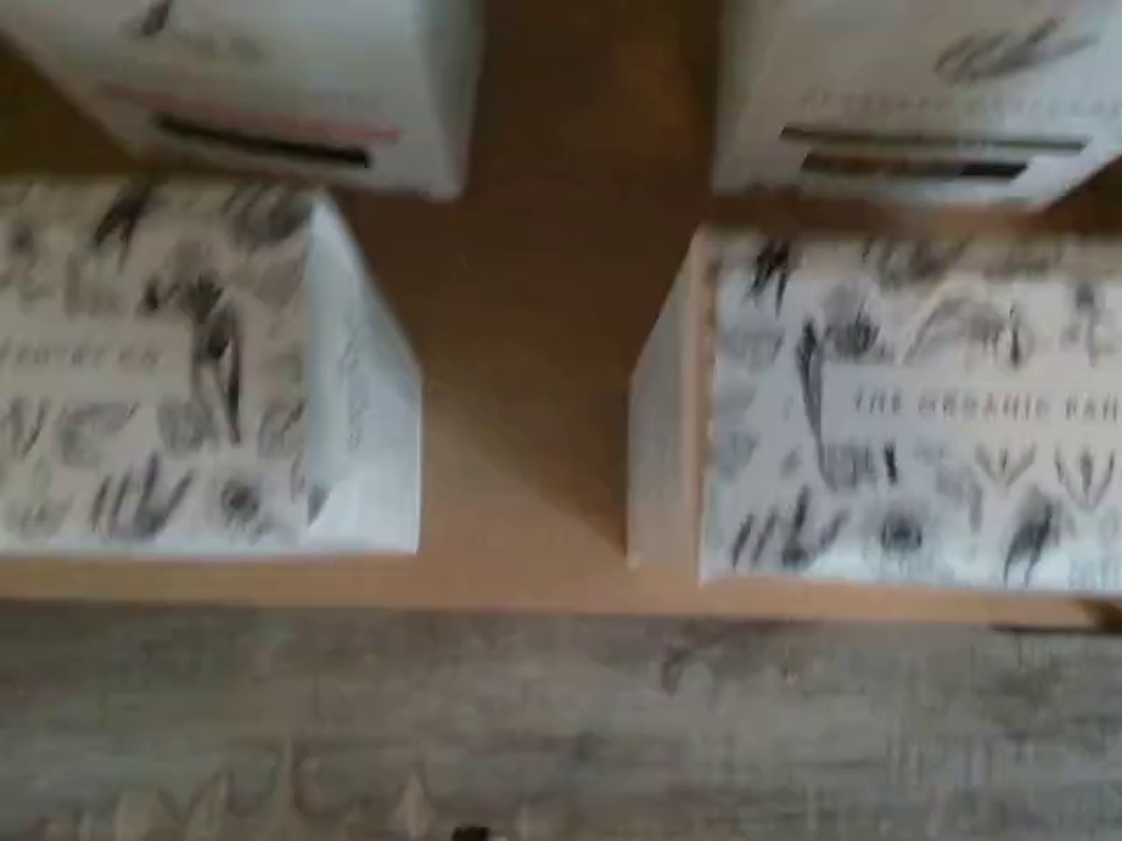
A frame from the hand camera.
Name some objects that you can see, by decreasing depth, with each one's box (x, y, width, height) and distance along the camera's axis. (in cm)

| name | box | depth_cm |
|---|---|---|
| white patterned box | [0, 0, 482, 200] | 30.5 |
| white patterned box | [714, 0, 408, 208] | 30.4 |
| white patterned box | [629, 233, 493, 359] | 19.1 |
| white patterned box | [0, 182, 423, 375] | 18.7 |

